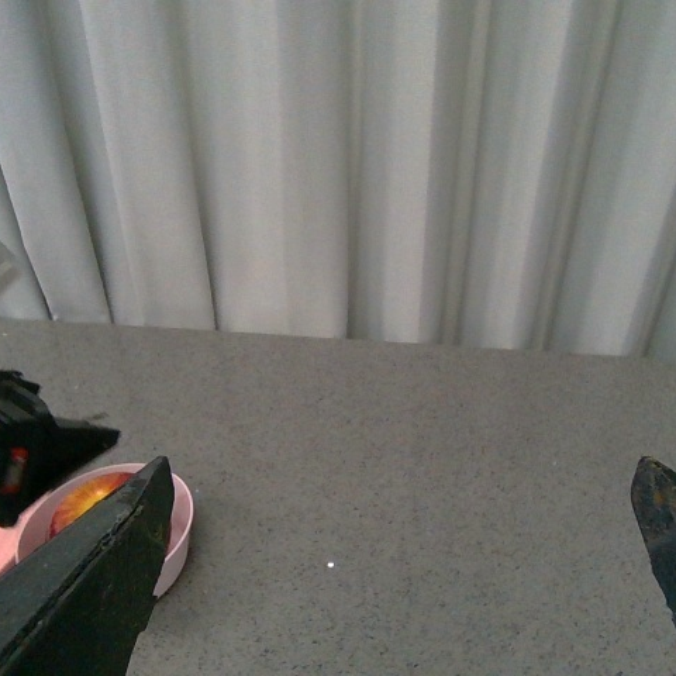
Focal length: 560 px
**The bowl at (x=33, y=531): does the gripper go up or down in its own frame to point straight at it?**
down

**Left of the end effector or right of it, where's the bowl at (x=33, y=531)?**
left

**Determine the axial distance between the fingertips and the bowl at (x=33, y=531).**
around 20.3 cm

